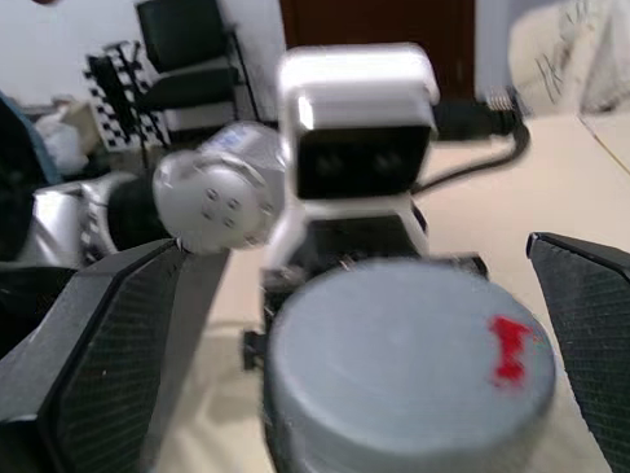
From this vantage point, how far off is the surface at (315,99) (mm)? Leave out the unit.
137
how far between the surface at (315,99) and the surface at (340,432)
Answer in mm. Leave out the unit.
92
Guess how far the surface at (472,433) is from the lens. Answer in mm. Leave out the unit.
71
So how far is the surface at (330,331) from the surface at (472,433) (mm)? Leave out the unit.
25
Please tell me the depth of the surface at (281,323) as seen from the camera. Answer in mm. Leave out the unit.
87
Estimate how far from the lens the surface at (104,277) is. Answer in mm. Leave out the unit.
75
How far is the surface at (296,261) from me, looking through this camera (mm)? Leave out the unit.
175
